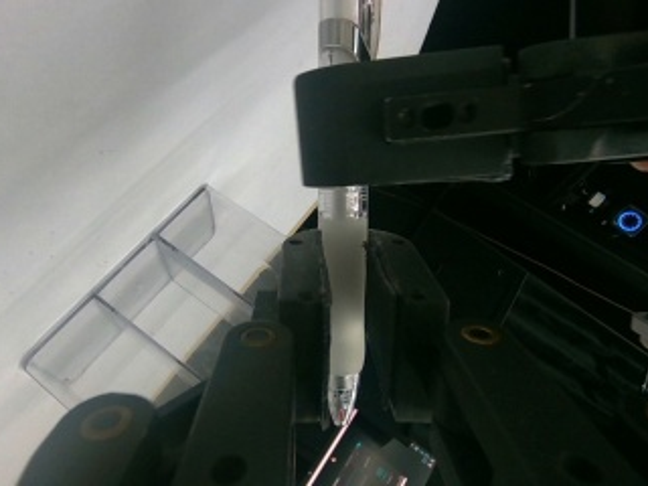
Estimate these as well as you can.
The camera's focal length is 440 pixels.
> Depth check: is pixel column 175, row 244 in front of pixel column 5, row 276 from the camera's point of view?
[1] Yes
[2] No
[2]
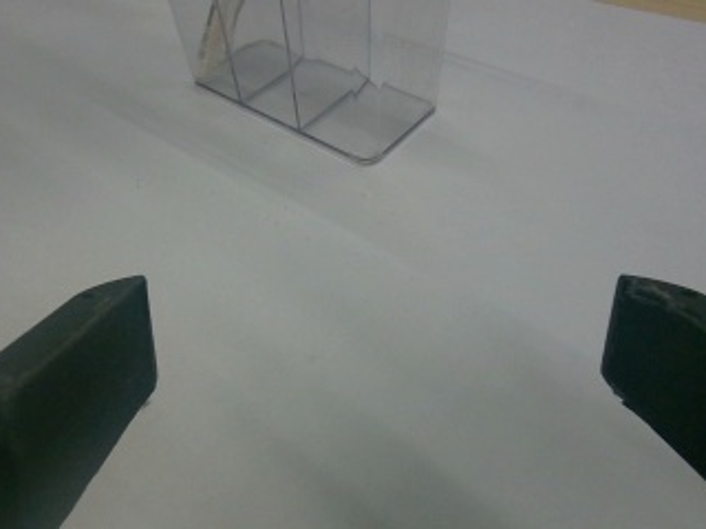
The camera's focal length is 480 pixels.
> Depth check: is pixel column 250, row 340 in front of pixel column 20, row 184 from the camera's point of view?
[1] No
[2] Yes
[2]
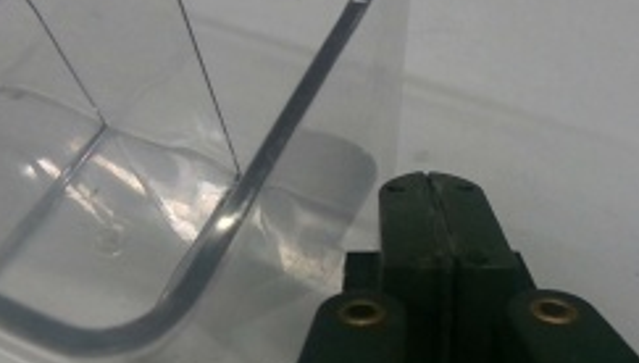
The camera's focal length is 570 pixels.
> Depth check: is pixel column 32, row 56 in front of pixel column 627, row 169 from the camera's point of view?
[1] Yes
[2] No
[2]
